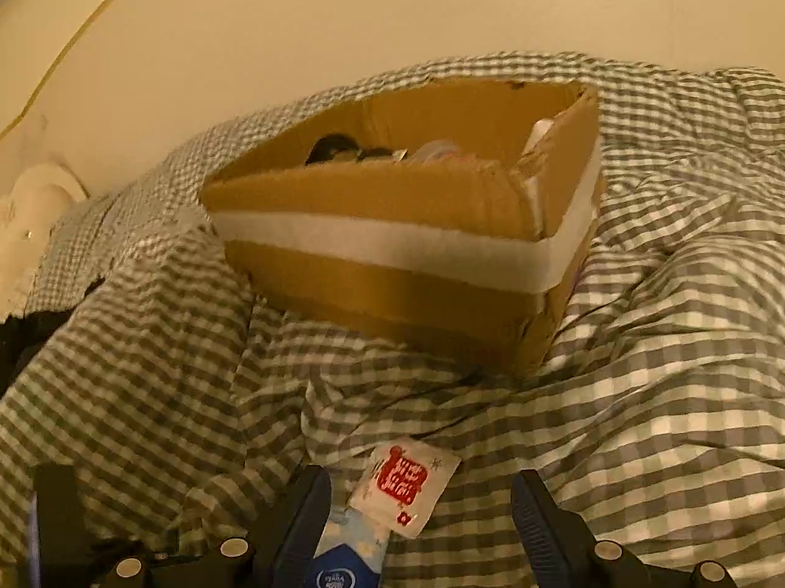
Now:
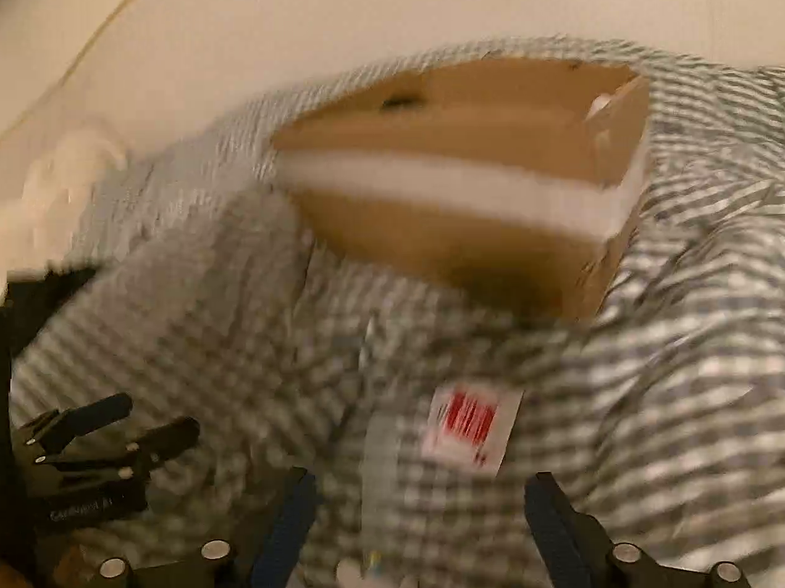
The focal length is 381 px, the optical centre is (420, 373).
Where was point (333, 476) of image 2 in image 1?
hidden
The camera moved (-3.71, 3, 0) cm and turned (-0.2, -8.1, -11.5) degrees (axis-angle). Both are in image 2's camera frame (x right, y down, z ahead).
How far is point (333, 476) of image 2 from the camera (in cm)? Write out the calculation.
Same point in image 1: hidden, so can't triangulate
Depth by eye ≈ 24.6 cm
